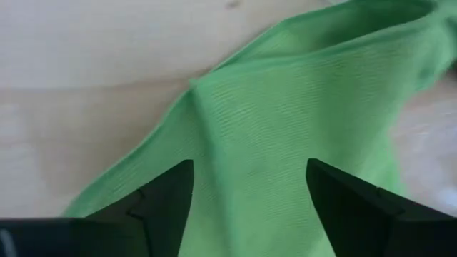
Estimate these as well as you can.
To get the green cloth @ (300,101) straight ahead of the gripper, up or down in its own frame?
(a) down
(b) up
b

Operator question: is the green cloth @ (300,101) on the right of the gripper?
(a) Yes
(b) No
a

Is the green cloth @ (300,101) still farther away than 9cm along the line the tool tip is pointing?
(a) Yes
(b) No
b

